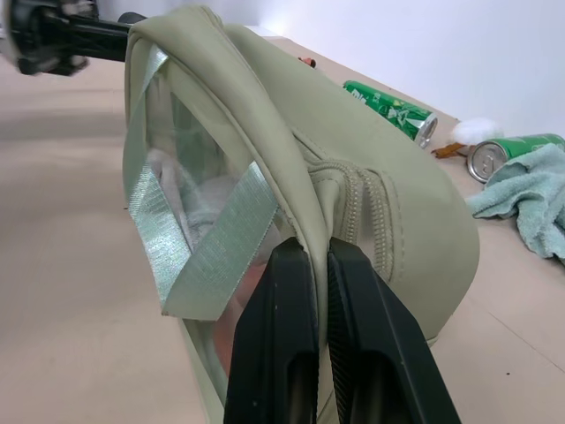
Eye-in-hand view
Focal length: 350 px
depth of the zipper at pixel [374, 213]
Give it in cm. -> 10.4
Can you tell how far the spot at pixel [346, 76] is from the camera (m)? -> 0.730
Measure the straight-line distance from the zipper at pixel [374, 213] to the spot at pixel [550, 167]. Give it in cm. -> 41.5
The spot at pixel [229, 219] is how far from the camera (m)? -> 0.101
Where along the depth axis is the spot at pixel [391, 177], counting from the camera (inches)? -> 4.4
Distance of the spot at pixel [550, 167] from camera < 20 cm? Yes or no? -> no
